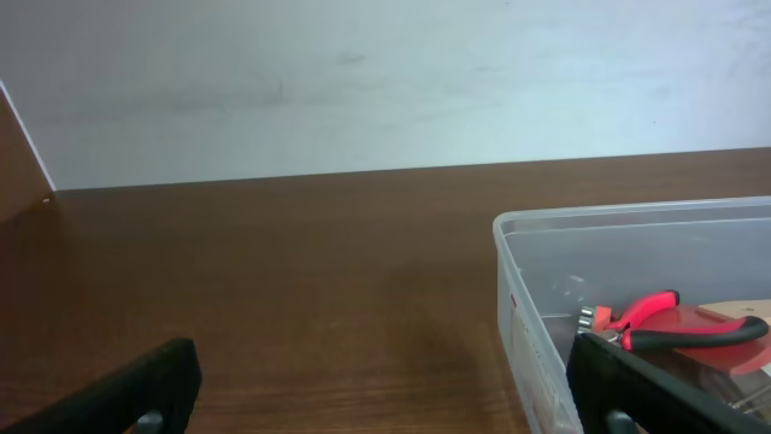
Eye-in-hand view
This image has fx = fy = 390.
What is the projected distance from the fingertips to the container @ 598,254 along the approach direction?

About 18.5 centimetres, forward only.

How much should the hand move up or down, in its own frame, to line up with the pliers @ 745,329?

The up/down move of the end effector in its own frame that lines it up with the pliers @ 745,329 is 10.4 centimetres down.

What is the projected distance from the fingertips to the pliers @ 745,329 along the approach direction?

About 12.4 centimetres, forward only.

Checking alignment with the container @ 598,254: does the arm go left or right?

I'm going with right.

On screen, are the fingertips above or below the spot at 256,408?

The fingertips appear above the spot at 256,408 in the photo.

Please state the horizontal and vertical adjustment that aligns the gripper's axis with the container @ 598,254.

The gripper should go 16.2 centimetres right and 8.4 centimetres down.

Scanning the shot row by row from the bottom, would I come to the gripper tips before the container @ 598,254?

Yes.

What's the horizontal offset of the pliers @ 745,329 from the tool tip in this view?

That's 23.4 centimetres right.

